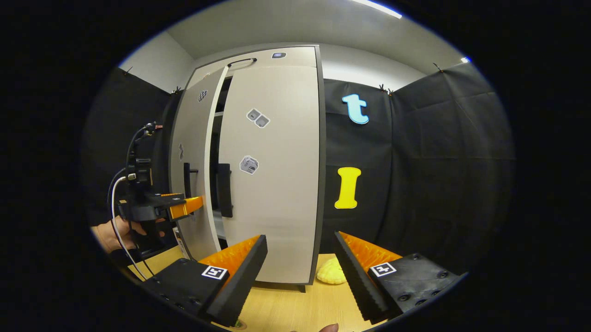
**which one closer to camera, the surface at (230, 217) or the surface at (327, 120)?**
The surface at (230, 217).

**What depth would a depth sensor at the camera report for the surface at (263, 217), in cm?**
Roughly 34 cm.

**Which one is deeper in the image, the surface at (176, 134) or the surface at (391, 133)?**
The surface at (391, 133).

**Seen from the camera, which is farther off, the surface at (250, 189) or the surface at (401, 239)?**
The surface at (401, 239).

